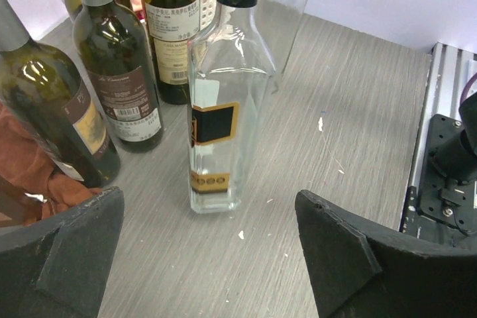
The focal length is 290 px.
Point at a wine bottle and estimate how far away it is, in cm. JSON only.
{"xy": [35, 77], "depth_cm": 24.2}
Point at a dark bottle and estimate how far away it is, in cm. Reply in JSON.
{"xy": [171, 14], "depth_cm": 34.1}
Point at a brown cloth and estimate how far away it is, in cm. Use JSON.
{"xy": [10, 152], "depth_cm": 38.1}
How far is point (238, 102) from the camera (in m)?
0.226
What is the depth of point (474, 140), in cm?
34.7
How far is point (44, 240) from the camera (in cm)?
8.2
